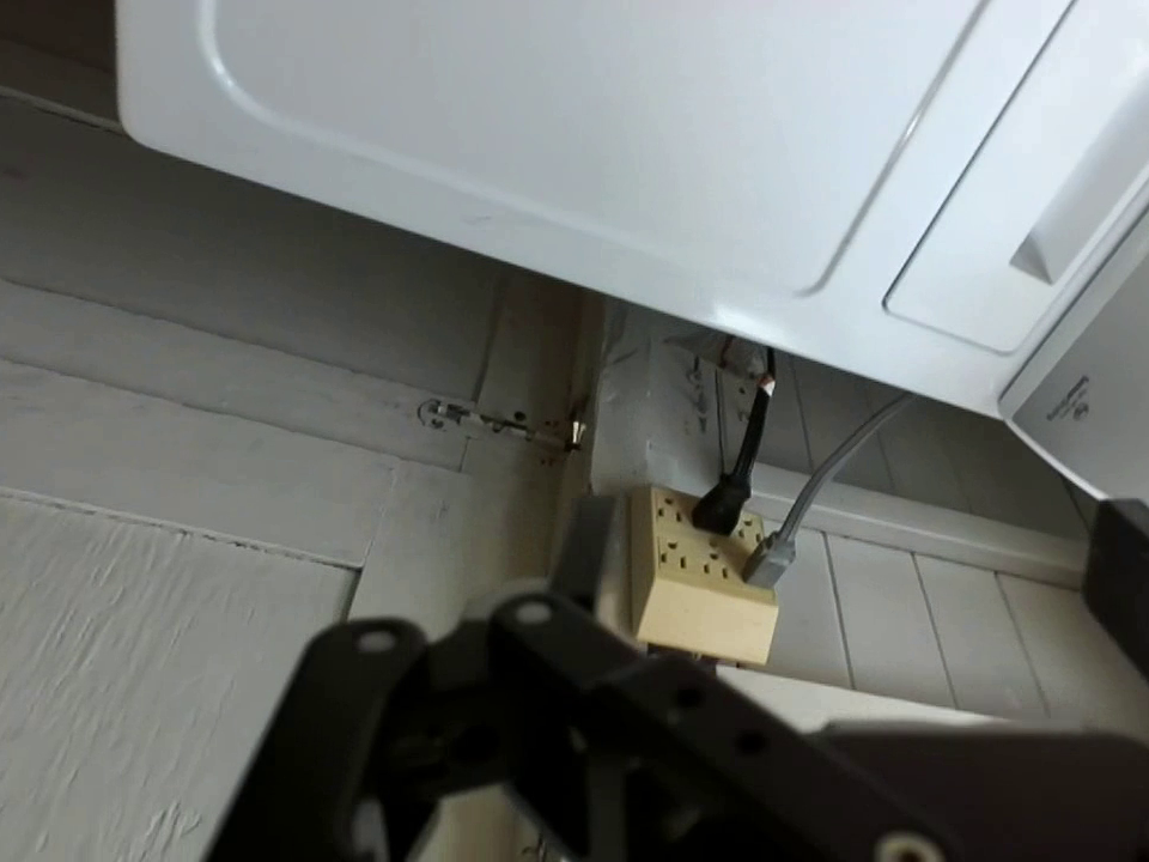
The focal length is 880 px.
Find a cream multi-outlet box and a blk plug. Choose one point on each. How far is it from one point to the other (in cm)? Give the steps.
Cream multi-outlet box: pixel (706, 612), depth: about 51.9 cm
Blk plug: pixel (725, 505), depth: about 54.7 cm
Offset in the image plane: about 6.2 cm
Depth offset = 54.7 - 51.9 = 2.8 cm
Straight-line distance = sqrt(offset in the image plane^2 + depth offset^2) = sqrt(6.2^2 + 2.8^2) = 6.8 cm
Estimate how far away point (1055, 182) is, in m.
0.459
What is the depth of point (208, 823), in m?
0.418
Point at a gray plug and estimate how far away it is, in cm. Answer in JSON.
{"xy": [768, 560], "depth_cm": 52.6}
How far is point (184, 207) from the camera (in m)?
0.748
